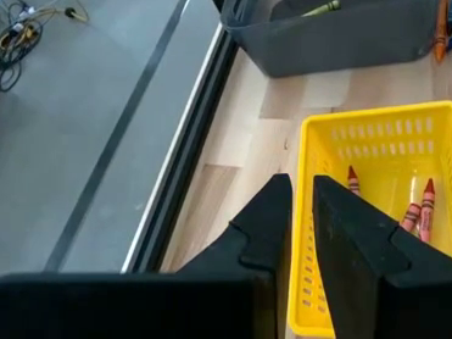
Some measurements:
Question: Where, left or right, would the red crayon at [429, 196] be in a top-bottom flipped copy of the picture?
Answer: right

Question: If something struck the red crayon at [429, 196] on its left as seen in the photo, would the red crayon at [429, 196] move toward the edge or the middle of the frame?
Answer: the edge

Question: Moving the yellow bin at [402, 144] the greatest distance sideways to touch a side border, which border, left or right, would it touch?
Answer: left

